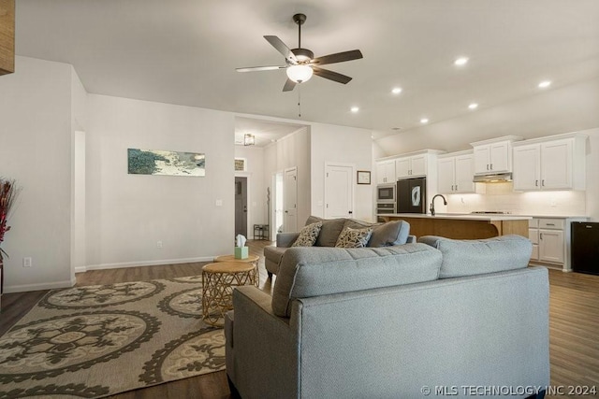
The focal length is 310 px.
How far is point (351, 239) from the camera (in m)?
3.184
